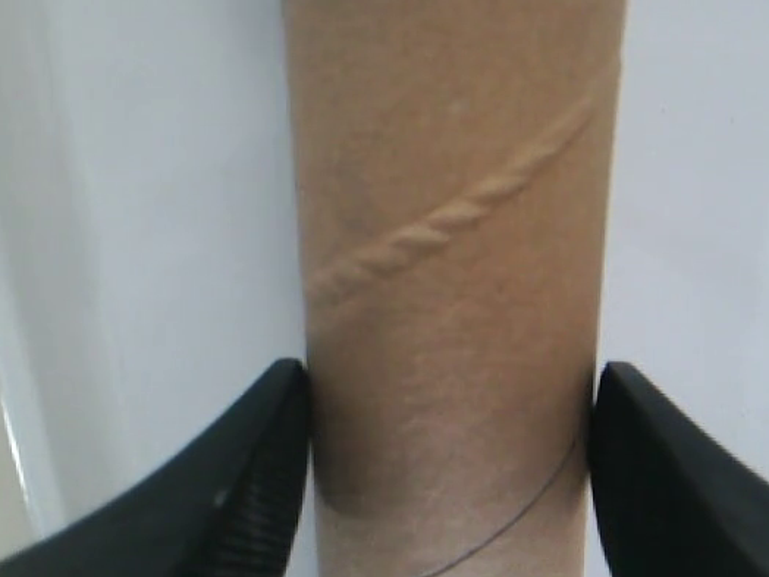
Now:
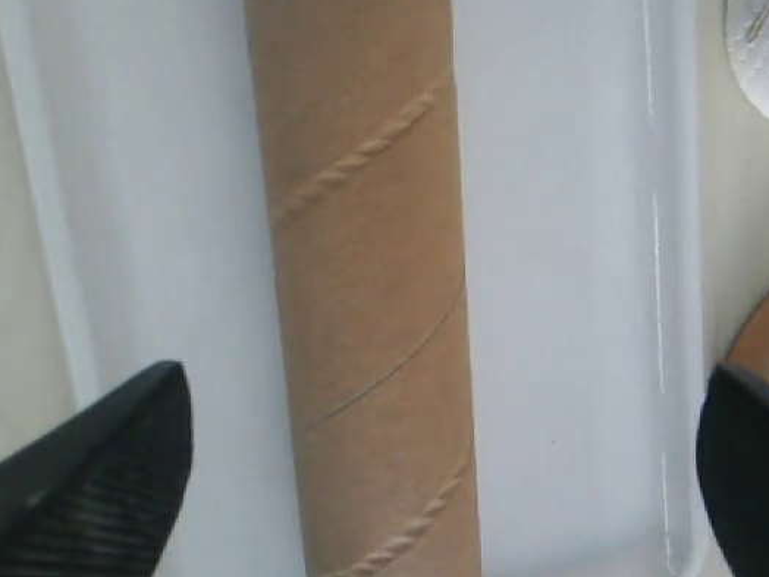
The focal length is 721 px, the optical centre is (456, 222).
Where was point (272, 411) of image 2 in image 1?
hidden
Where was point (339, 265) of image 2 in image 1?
[422, 377]
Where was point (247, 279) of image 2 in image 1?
[271, 317]
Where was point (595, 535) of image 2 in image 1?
out of view
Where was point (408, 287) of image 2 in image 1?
[532, 414]
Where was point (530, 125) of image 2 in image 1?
[692, 113]
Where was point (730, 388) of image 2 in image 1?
on the gripper
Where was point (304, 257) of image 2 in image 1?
[363, 355]
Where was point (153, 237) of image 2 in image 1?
[137, 254]
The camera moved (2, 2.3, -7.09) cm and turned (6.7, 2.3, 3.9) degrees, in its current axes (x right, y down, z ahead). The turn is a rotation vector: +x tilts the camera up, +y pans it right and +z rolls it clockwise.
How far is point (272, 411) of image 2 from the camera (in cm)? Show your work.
In image 1: hidden, so can't triangulate
Depth ≈ 22.5 cm
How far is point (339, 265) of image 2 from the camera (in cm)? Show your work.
In image 1: (422, 377)
Lens distortion: small
Corrected for the turn = (422, 377) rotated by (-6.7, -2.3, -3.9) degrees = (405, 471)
Disparity in y = 471 - 265 = 206 px
Pixels from centre = 471 - 222 = 249 px
Depth = (focal length × move down - pixels from centre × move ahead) / disparity = (721 × 2.3 - 249 × (-7.09)) / 206 = (1658.3 - (-1765.41)) / 206 = 3423.71 / 206 = 16.6 cm
